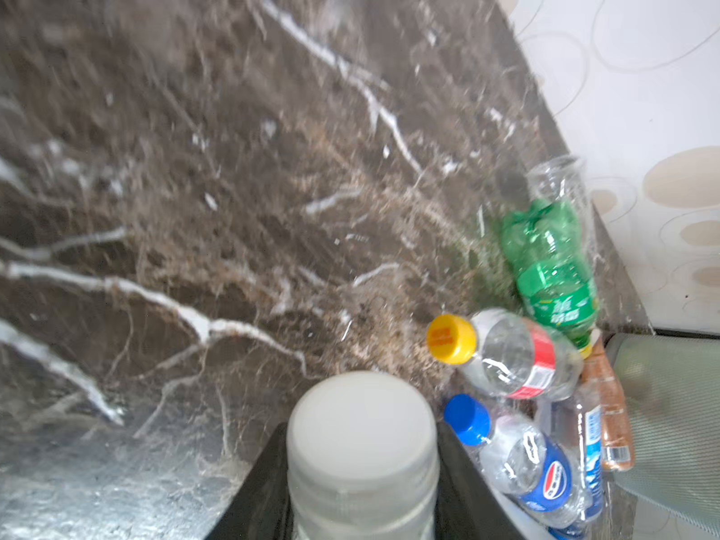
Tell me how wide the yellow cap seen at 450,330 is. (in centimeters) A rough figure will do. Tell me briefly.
The yellow cap seen at 450,330 has a width of 3 centimeters.
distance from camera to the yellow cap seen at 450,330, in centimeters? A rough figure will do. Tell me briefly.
From the lens, the yellow cap seen at 450,330 is about 20 centimeters away.
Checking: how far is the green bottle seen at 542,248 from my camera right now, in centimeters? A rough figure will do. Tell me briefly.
The green bottle seen at 542,248 lies at roughly 25 centimeters from the camera.
